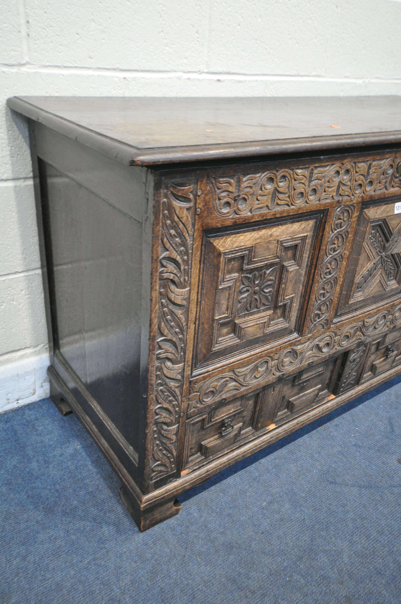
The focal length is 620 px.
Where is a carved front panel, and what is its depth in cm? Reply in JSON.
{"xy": [253, 286], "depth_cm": 112.6}
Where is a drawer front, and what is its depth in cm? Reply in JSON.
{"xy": [258, 412], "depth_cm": 133.2}
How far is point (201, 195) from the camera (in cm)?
96.1
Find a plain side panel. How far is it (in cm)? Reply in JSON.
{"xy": [98, 295], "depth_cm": 117.6}
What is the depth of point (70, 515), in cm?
126.0
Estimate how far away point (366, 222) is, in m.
1.245
